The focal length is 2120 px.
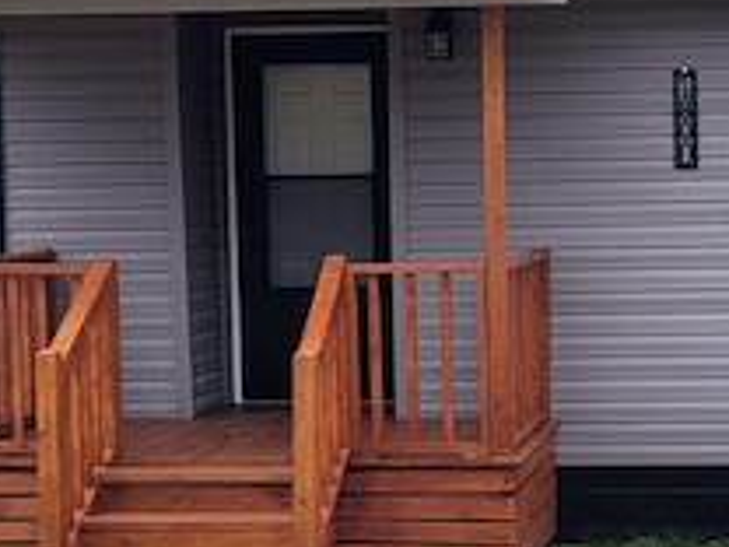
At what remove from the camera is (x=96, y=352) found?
343 inches

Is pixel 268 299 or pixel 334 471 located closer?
pixel 334 471

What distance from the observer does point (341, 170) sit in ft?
33.7

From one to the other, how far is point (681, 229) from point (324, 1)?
2029 millimetres

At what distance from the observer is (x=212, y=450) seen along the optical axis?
354 inches

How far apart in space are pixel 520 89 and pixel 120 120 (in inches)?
73.9

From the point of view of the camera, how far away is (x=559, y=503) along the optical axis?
9.69m

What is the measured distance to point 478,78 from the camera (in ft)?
31.8

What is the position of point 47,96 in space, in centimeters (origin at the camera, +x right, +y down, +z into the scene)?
(-146, -82, 1010)

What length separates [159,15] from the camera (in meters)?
9.72

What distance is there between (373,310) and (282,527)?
42.2 inches

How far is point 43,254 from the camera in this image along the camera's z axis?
32.2 feet

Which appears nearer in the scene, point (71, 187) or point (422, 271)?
point (422, 271)

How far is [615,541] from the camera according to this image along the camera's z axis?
958 cm

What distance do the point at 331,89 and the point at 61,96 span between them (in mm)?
1257

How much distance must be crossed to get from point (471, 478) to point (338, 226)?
84.5 inches

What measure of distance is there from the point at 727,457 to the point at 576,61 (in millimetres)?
1922

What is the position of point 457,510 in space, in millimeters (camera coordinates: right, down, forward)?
(371, 949, 8502)

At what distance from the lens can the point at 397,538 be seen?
856 centimetres

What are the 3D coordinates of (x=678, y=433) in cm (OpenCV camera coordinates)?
(142, 73, 957)

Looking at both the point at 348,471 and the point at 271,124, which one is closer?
the point at 348,471
